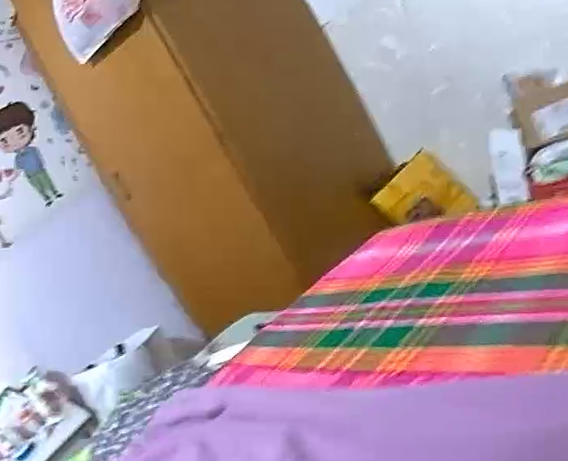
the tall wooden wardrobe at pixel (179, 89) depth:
1.31 m.
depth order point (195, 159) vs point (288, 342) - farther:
Point (195, 159).
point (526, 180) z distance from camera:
1.18 m.
